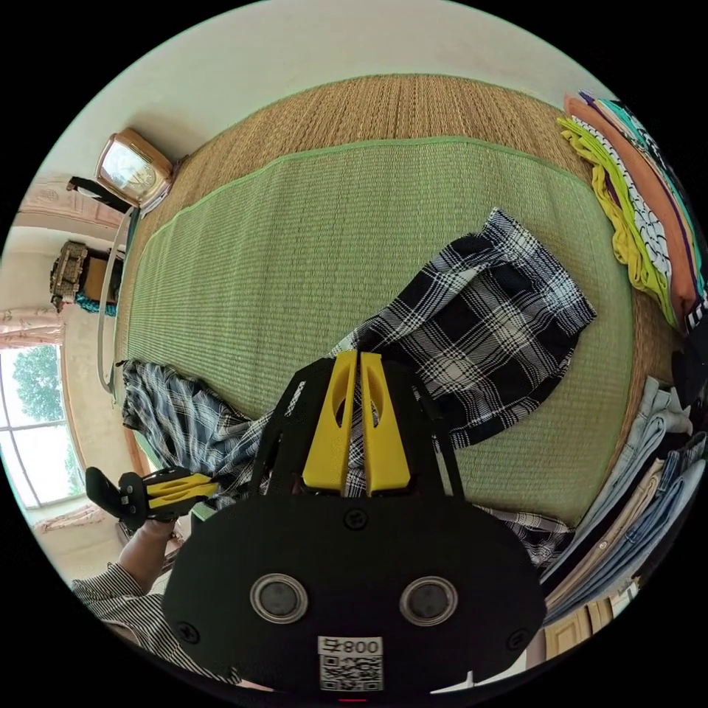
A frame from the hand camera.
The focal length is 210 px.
From the camera, how far is the spot at pixel (234,432)?
1) 3.8 in
2) 7.8 in
2) 7.8 in
Is the gap between the camera and the spot at pixel (326,524) smaller than 4 in?
1) Yes
2) No
1) Yes
Based on this photo, what's the distance between the spot at pixel (326,524) and the spot at pixel (234,432)?
1) 11.6 in
2) 8.1 in
2) 8.1 in
